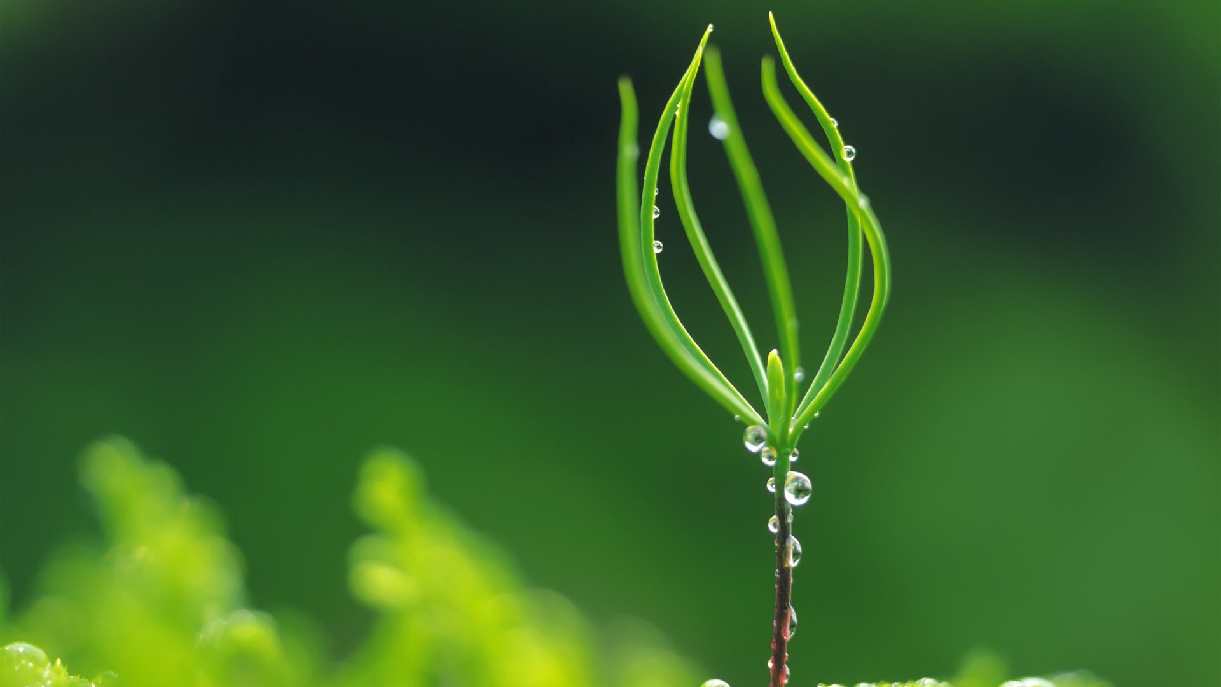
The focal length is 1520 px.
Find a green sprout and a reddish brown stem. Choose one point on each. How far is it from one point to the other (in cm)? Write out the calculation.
Green sprout: at (784, 359), depth ≈ 7.9 cm
Reddish brown stem: at (781, 593), depth ≈ 8.4 cm
Gap in the image plane ≈ 1.3 cm
Depth gap = 8.4 - 7.9 = 0.5 cm
Straight-line distance = √(gap in the image plane² + depth gap²) = √(1.3² + 0.5²) = 1.4 cm
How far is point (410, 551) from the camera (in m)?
0.118
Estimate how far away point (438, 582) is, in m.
0.116
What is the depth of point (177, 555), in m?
0.124
